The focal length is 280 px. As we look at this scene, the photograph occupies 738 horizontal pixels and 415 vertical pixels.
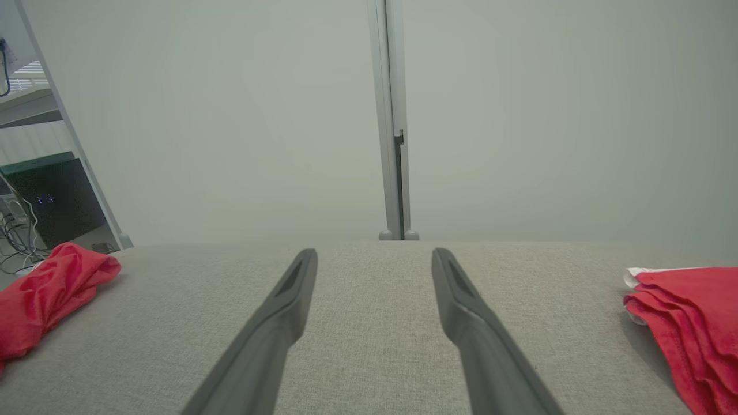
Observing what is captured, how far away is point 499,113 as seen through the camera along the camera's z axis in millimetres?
607

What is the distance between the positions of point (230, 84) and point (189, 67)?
0.380 ft

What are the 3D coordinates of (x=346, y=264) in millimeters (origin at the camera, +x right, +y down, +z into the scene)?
(-31, 44, 380)

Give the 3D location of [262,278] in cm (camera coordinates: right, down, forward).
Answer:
(-13.8, 6.1, 36.4)

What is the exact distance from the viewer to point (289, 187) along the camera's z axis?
0.786 metres

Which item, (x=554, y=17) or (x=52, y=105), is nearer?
(x=554, y=17)

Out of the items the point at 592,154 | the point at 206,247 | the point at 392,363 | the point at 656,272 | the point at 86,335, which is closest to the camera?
the point at 392,363

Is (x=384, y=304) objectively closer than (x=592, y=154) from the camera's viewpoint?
Yes

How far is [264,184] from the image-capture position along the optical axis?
2.613 ft

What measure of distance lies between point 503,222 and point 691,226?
0.402 meters

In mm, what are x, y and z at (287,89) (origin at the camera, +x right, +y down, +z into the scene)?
(-196, -339, 677)

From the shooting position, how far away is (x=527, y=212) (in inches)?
26.77

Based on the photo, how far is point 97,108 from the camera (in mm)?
798

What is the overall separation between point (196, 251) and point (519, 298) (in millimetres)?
490

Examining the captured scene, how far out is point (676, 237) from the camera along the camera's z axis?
2.040 feet

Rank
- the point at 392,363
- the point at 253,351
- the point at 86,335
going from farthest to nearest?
the point at 86,335
the point at 392,363
the point at 253,351

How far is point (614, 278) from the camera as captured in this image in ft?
0.991

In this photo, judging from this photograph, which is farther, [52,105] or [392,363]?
[52,105]

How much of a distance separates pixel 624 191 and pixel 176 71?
1105mm

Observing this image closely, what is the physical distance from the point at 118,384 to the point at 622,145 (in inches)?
34.40

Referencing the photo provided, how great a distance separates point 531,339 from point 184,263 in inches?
18.67

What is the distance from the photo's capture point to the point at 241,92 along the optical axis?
2.297ft

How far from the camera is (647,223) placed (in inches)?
24.67
